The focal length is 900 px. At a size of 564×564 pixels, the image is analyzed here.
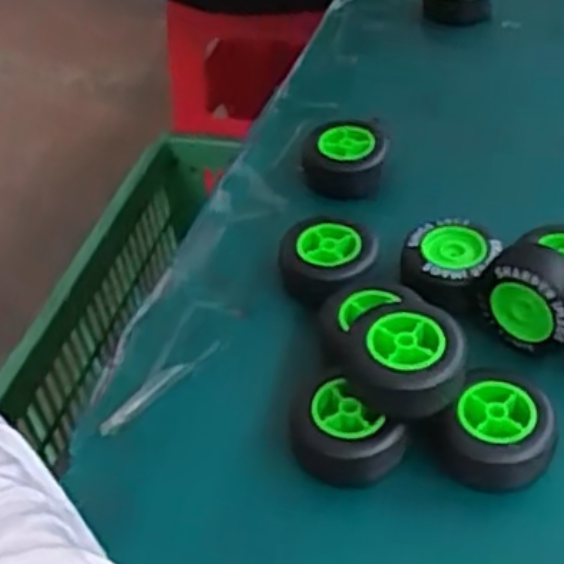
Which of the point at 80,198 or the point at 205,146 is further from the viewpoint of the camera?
the point at 80,198

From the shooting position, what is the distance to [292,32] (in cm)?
126.3

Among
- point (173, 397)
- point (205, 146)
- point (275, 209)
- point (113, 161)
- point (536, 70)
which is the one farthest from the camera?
point (113, 161)

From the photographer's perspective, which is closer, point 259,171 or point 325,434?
point 325,434

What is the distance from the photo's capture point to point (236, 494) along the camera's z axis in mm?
373

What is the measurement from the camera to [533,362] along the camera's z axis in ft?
1.29

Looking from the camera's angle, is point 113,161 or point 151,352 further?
point 113,161

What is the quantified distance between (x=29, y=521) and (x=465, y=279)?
0.22 m

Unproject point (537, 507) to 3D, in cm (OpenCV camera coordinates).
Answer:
(10.2, 9.0, 35.5)

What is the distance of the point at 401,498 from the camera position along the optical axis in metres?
0.36

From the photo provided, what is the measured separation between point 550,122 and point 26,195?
149.5 cm

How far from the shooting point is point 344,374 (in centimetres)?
37.2

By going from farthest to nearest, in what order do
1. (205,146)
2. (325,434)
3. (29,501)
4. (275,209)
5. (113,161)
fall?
(113,161) → (205,146) → (275,209) → (325,434) → (29,501)

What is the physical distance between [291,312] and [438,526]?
0.12 m

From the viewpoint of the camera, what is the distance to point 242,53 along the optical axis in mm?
1437

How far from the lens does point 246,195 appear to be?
0.52 meters

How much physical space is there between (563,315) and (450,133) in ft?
0.64

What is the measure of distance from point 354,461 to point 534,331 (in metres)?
0.10

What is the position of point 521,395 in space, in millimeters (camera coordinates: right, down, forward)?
(97, 46, 359)

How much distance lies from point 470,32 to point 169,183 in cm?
55.2

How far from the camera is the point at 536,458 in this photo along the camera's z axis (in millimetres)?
341

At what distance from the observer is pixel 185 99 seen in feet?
4.49

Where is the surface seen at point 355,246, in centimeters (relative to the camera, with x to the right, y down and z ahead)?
(3.6, -1.7, 43.2)
